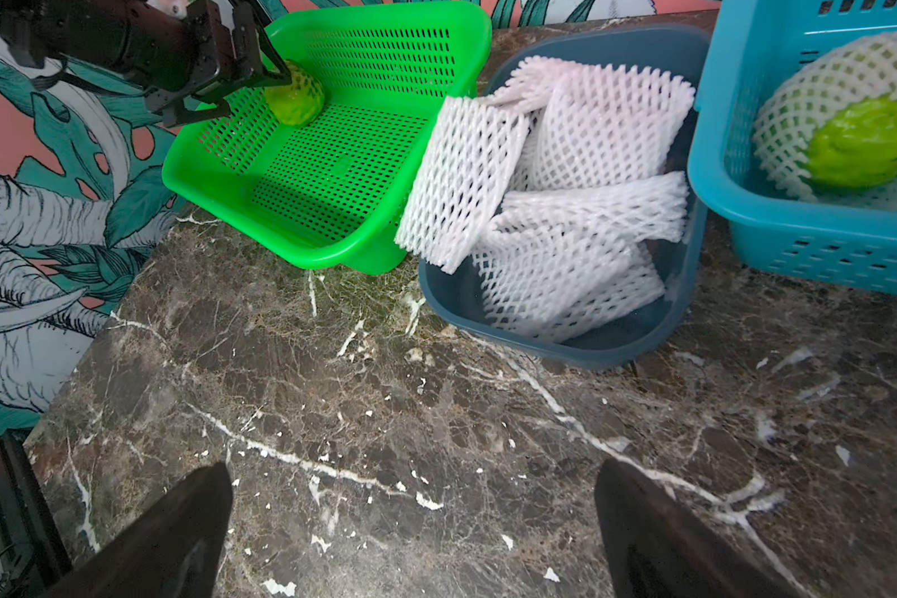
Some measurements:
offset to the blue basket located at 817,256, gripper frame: right 216 mm / up 5 mm / forward 121 mm
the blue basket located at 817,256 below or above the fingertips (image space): above
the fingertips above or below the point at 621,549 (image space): above
